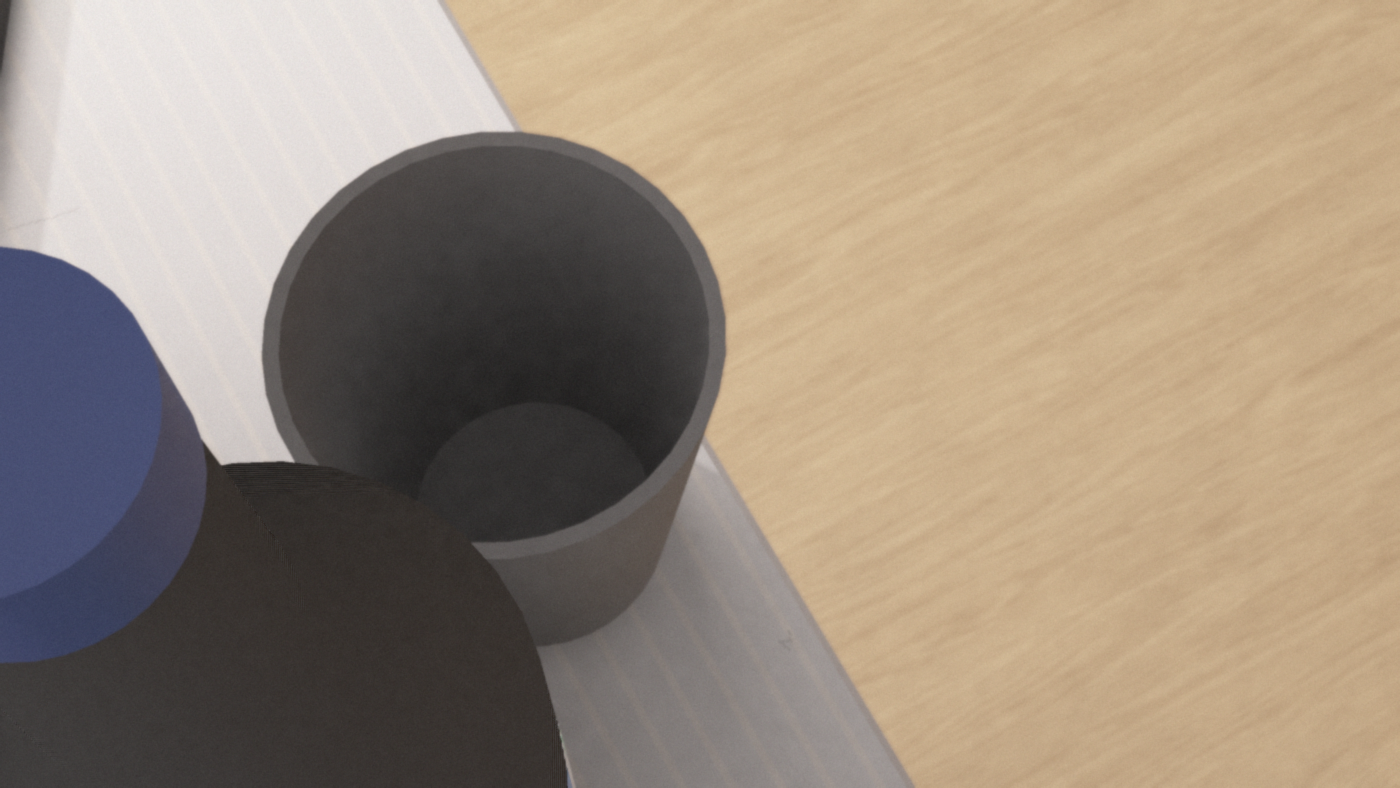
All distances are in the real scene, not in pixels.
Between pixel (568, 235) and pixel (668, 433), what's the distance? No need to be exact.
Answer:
~0.05 metres
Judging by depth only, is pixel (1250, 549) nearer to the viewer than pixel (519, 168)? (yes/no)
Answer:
no
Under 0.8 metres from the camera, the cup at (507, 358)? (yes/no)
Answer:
yes
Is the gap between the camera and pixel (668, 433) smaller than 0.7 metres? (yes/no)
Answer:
yes
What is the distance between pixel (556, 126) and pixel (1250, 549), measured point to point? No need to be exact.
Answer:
Around 0.55 metres.
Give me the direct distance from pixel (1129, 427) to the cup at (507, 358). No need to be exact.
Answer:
Approximately 1.06 metres.
